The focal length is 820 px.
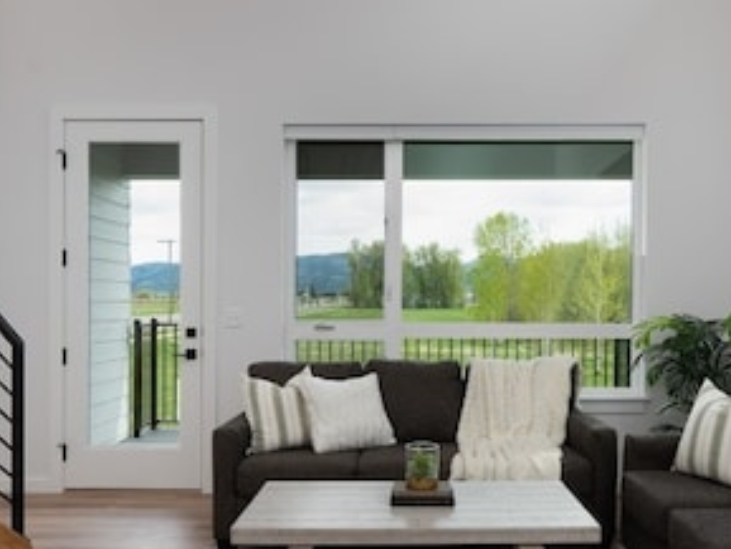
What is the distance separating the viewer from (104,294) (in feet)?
16.6

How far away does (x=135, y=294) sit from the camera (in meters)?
5.05

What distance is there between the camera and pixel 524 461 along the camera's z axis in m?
3.70

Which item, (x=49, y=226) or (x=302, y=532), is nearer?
(x=302, y=532)

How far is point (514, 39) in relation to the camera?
15.8 ft

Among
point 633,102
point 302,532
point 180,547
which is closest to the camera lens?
point 302,532

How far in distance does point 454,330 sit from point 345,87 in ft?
5.18

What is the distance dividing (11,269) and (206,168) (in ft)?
4.28

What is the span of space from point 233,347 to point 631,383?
2.37m

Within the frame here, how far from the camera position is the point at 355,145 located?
5016 mm

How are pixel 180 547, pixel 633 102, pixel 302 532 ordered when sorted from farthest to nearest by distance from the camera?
1. pixel 633 102
2. pixel 180 547
3. pixel 302 532

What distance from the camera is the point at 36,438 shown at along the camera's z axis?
16.4 feet

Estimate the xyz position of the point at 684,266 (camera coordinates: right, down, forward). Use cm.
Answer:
(188, -4, 473)

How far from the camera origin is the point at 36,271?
5.03 m

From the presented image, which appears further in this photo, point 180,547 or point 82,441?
point 82,441

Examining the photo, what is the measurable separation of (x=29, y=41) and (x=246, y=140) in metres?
1.42

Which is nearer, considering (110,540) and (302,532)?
(302,532)

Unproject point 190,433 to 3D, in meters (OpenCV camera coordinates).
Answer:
(-1.03, 0.95, 4.99)

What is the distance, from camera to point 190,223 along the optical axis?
196 inches

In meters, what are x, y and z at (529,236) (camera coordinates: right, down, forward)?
(0.99, -0.23, 4.89)

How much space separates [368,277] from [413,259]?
0.30m

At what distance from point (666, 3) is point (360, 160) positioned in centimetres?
202

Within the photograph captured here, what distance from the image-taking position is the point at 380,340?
4.95 m
